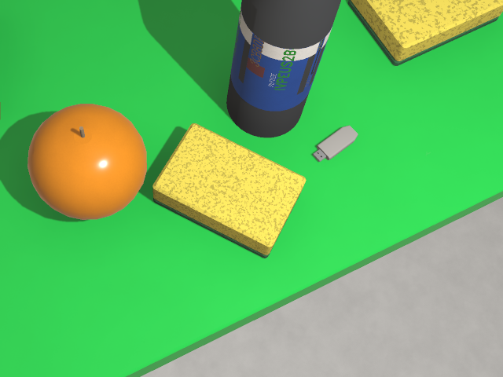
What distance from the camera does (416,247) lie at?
1502 mm

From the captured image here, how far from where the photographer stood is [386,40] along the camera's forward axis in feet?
1.88

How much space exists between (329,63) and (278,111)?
96 millimetres

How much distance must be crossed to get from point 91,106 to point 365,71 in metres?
0.23

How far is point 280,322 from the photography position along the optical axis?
1401 millimetres

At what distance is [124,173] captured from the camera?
1.472 ft

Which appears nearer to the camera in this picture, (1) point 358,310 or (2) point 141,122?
(2) point 141,122

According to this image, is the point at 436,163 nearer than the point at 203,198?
No

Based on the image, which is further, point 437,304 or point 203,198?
point 437,304

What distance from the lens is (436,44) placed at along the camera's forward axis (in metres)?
0.58

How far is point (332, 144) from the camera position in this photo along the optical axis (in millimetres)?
537

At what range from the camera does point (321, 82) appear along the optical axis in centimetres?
56.5

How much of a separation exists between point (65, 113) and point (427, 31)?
0.29 meters

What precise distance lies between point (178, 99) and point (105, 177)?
0.409ft

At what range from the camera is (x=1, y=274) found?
472 mm

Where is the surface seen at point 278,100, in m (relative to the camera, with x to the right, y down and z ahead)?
(0.019, -0.061, 0.489)

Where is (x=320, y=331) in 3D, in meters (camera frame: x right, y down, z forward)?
(0.138, 0.287, 1.402)
